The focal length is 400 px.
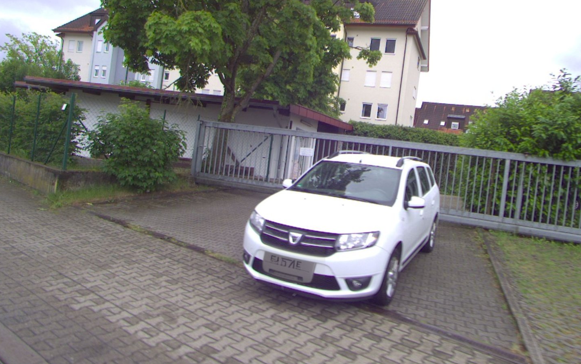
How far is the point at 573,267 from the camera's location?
6039 mm

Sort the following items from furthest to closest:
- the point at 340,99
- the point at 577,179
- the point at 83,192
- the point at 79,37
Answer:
the point at 79,37 > the point at 340,99 > the point at 83,192 > the point at 577,179

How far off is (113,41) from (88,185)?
166 inches

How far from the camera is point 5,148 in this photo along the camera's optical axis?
12.3 m

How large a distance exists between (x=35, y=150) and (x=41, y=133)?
503 millimetres

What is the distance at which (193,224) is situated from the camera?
763 centimetres

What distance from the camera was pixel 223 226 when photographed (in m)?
7.55

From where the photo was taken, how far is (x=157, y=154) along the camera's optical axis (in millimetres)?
9093

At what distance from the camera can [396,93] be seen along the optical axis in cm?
3358

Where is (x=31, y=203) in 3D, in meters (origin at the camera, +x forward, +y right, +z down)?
(8.62, -5.18, 0.40)

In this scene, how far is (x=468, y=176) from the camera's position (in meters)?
9.35

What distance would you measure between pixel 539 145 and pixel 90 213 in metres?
9.07

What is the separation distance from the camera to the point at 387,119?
111ft

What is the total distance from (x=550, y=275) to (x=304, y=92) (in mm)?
8605

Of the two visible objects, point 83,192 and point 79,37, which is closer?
point 83,192

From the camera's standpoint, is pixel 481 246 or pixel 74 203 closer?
pixel 481 246

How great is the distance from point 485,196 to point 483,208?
299 mm

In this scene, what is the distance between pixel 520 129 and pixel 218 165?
26.3ft

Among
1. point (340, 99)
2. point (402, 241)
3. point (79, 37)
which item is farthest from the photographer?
point (79, 37)

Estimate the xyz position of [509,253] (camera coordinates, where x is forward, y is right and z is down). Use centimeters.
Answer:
(650, 372, 117)

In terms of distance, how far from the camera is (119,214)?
26.5ft

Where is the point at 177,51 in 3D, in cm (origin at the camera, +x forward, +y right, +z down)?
(756, -206, -232)

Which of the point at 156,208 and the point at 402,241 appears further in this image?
the point at 156,208
